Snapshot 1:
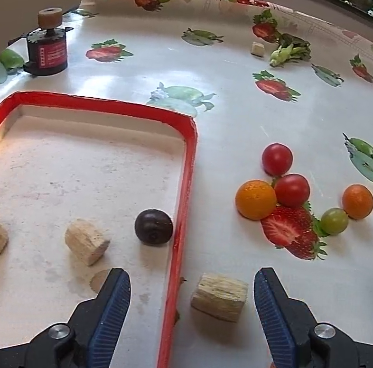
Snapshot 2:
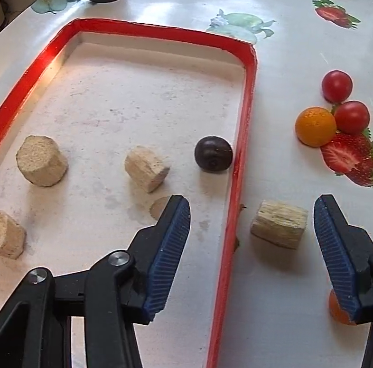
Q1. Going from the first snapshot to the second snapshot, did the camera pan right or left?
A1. left

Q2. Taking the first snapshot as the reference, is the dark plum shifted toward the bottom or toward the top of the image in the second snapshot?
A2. toward the top

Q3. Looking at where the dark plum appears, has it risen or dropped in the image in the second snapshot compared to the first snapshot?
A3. risen

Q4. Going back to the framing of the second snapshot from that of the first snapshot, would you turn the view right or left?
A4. left

